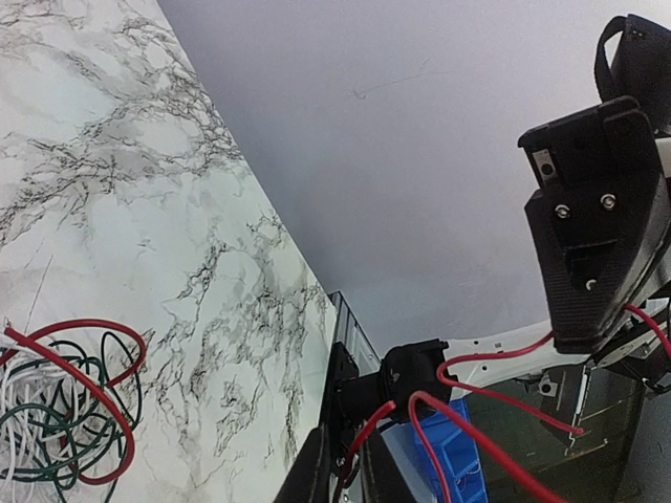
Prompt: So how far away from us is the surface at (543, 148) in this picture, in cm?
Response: Roughly 14.5 cm.

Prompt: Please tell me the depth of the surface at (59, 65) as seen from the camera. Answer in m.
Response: Its depth is about 0.188 m.

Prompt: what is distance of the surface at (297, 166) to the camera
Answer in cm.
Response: Estimated at 50.7 cm.

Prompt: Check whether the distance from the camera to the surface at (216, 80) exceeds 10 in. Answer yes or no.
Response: yes

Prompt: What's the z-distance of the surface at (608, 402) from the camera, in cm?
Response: Around 248.3 cm.

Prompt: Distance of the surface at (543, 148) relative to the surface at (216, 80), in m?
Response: Approximately 0.462 m.

